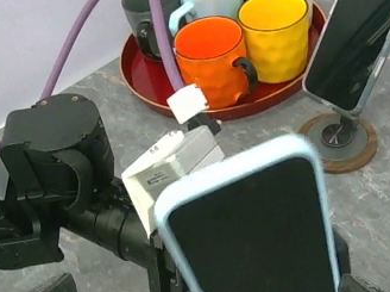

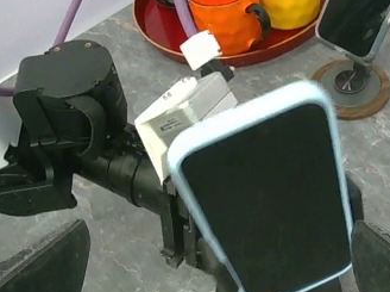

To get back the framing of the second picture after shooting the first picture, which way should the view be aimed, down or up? down
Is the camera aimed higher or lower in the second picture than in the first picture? lower
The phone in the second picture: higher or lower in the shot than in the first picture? higher
